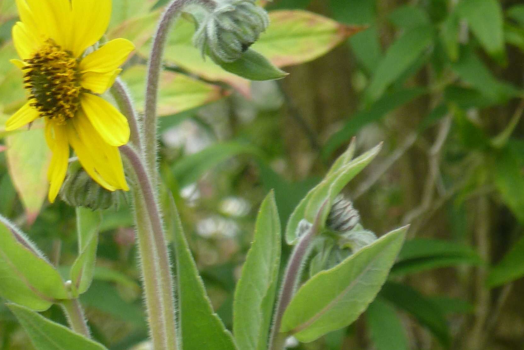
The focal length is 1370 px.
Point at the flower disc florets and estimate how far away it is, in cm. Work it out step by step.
Pixel: (52, 82)
Opposite edges: (43, 44), (63, 122)
Apparent size = √((63 − 43)² + (122 − 44)²) = 81 px
Physical size ≈ 2.1 cm
Depth = focal length × physical size ÷ apparent size = 1370 × 2.1 ÷ 81 = 35.5 cm
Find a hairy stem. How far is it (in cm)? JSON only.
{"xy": [157, 276], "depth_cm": 36.6}
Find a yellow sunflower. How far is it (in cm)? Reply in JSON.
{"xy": [67, 67], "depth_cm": 36.0}
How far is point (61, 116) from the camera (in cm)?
36.3
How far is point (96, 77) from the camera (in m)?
0.36
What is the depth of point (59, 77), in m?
0.36
